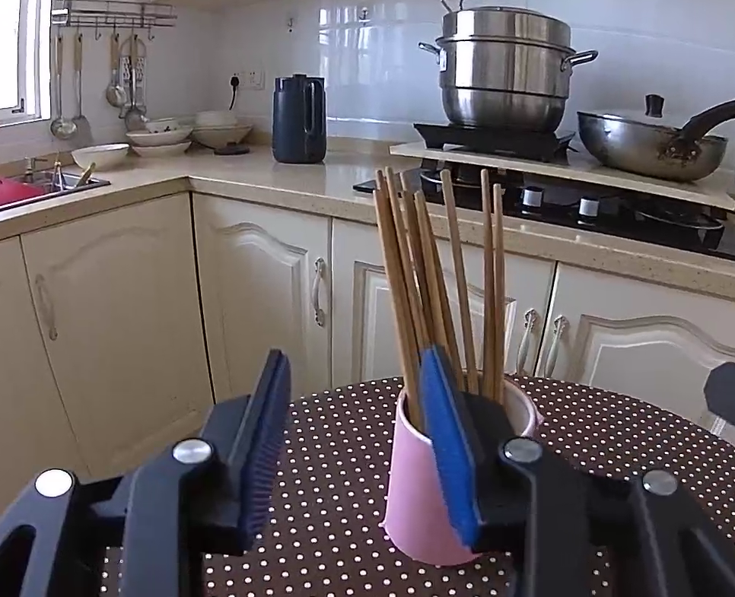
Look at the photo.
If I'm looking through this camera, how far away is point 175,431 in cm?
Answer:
About 117.2 cm
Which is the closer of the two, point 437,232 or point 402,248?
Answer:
Point 402,248
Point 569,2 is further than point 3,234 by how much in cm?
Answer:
About 28.5 cm
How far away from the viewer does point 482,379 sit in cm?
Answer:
About 29.2 cm
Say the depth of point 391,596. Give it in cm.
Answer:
About 25.3 cm
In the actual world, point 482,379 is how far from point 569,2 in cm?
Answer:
About 111.9 cm
